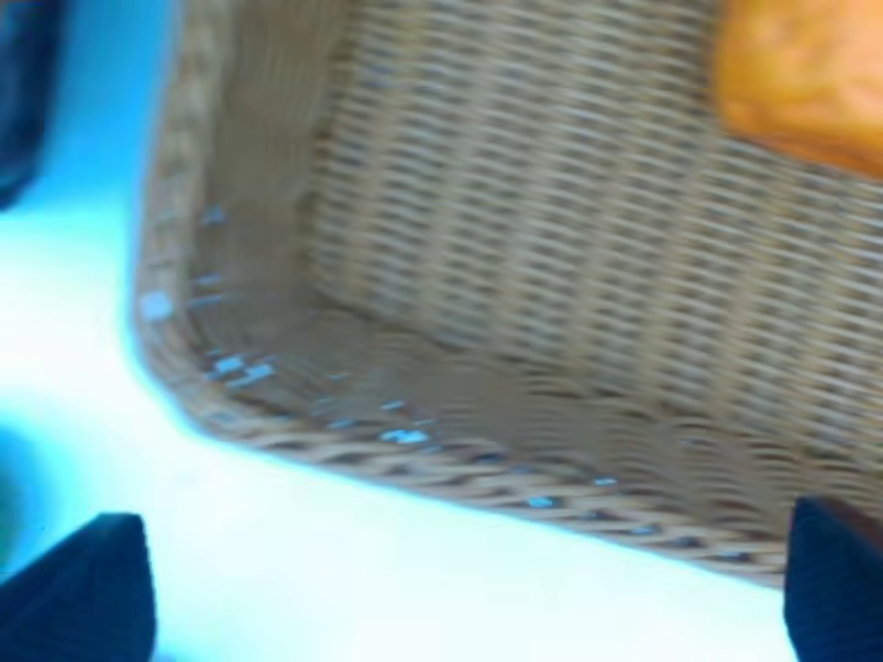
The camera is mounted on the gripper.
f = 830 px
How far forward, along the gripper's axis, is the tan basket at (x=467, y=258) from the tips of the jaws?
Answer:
About 158 millimeters.
